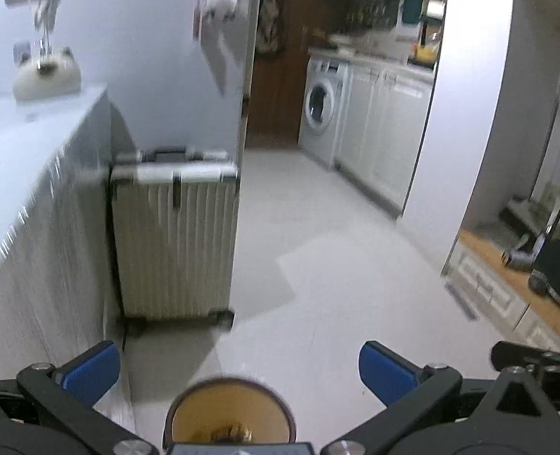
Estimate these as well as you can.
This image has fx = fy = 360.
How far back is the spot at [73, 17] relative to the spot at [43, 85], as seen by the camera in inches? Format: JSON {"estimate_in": 4.2}
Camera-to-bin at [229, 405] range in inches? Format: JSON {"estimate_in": 27.8}
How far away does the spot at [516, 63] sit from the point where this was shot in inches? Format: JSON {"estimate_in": 46.5}
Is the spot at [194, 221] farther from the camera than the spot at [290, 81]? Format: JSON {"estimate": false}
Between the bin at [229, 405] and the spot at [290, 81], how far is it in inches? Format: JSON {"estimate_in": 115.1}
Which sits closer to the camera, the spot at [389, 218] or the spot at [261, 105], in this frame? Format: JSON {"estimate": "spot at [389, 218]"}
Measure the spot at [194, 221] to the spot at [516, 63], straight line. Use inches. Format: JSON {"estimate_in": 56.8}
